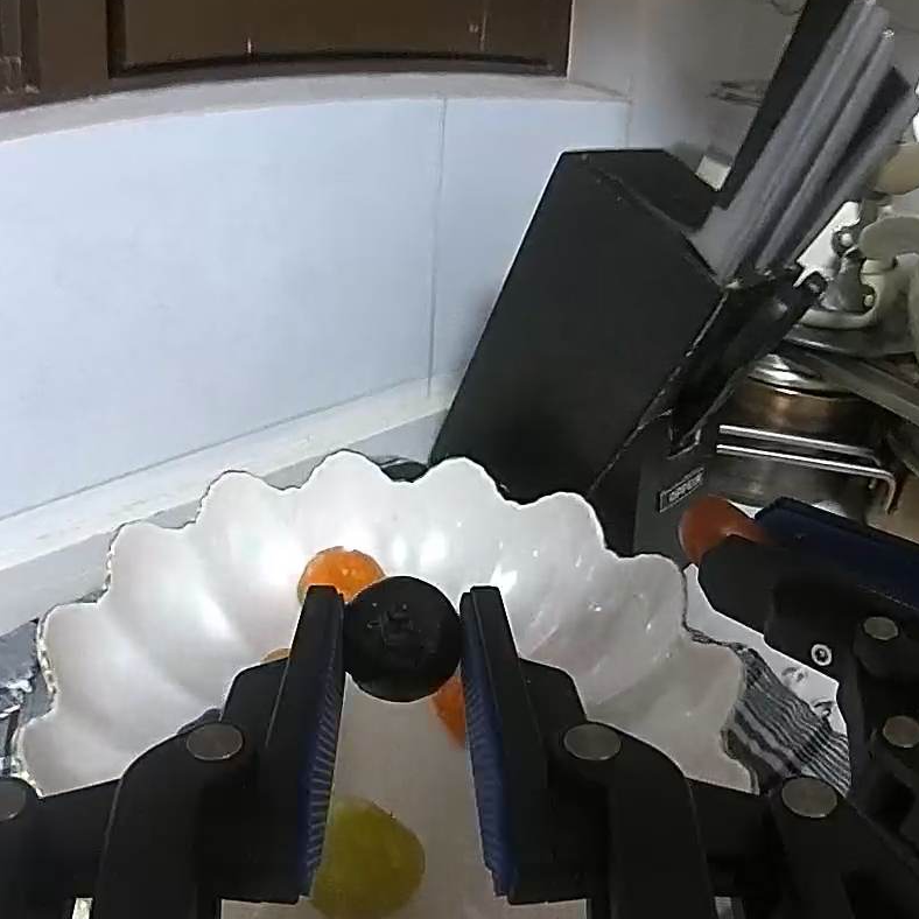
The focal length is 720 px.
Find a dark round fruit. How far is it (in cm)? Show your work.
Location: (405, 638)
Opposite edges: (402, 576), (402, 702)
Size in the image = 702 − 576 = 126 px
Real size ≈ 2.2 cm
Distance = focal length × real size / size in the image = 720 × 2.2 / 126 = 12.6 cm
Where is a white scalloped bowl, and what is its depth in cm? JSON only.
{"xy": [177, 601], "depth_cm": 32.3}
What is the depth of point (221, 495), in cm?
35.1
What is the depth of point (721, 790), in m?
0.07
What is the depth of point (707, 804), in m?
0.07
